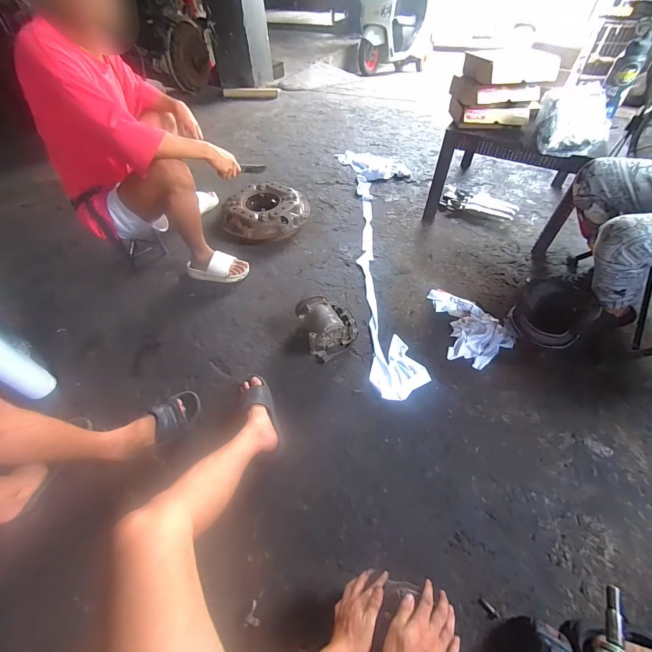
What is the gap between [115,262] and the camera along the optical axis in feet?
4.56

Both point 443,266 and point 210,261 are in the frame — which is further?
point 443,266

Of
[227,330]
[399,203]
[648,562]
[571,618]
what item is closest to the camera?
[571,618]

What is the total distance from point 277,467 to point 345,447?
19.9cm

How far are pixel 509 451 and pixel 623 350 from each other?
1.918ft

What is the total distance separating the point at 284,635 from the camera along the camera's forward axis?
0.65 metres

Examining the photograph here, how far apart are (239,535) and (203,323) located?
2.446 ft

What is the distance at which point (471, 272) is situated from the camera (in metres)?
1.40

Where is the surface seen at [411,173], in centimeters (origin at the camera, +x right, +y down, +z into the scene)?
(53.7, -96.0, 194.4)

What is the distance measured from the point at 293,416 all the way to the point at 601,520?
0.83m

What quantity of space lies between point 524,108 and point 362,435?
146.2cm

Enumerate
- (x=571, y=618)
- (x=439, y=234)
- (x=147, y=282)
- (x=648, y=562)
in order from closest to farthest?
(x=571, y=618), (x=648, y=562), (x=147, y=282), (x=439, y=234)

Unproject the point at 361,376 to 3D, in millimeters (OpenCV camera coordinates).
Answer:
(119, 171, 1037)

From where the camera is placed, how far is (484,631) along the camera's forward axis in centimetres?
64.7

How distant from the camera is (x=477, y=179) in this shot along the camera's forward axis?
6.256ft

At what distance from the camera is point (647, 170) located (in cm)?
96.2

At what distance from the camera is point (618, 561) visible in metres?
0.72

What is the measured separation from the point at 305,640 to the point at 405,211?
173.5 centimetres

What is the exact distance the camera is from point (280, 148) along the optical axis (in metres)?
2.24

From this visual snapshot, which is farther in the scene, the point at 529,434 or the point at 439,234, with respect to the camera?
the point at 439,234

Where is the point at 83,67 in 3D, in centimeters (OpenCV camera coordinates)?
(-68.8, -73.4, 87.6)

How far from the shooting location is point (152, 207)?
1.17 m

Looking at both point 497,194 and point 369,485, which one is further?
point 497,194
